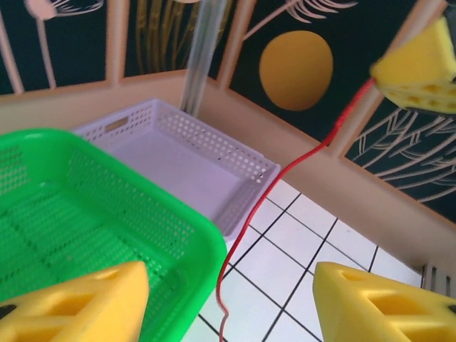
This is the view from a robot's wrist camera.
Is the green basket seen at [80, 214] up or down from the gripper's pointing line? down
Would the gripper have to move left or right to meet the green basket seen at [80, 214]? left
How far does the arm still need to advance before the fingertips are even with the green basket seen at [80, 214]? 30.6cm
